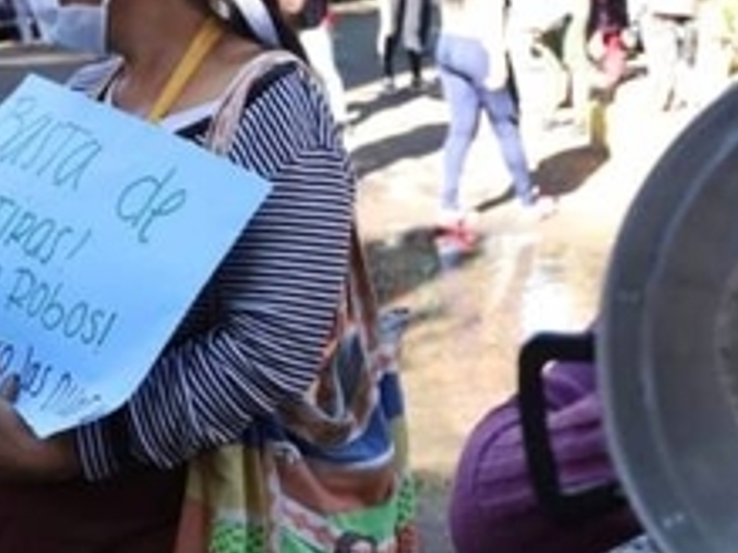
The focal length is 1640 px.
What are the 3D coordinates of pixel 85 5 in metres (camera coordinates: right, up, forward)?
(-0.42, 0.40, 2.44)

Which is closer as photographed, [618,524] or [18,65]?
[618,524]

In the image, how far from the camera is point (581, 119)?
11.5 m

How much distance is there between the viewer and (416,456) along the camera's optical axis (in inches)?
210

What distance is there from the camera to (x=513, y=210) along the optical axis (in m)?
8.86

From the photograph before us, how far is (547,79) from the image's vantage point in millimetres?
11599

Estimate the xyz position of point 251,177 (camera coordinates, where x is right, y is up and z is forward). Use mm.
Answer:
(-150, 128, 2111)

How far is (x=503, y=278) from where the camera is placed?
7.57m

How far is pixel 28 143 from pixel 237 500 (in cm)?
61

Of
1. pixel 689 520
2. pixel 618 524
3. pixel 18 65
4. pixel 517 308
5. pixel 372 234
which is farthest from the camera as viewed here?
pixel 18 65

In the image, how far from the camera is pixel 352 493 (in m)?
2.31

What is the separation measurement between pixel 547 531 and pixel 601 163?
8995 millimetres

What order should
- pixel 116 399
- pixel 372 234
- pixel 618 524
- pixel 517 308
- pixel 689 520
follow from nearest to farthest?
pixel 689 520, pixel 618 524, pixel 116 399, pixel 517 308, pixel 372 234

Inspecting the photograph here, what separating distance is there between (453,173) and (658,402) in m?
7.29

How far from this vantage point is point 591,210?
28.8 ft

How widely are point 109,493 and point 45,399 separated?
18 cm

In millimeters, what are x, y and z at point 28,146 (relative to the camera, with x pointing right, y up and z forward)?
(-490, 189, 2407)

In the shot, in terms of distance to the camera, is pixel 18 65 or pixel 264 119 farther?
pixel 18 65

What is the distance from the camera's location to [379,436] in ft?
7.81

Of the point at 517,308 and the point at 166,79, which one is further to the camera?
the point at 517,308

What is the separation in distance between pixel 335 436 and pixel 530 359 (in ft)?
3.85

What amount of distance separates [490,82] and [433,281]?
1171 mm

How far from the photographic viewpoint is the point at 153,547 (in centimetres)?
228
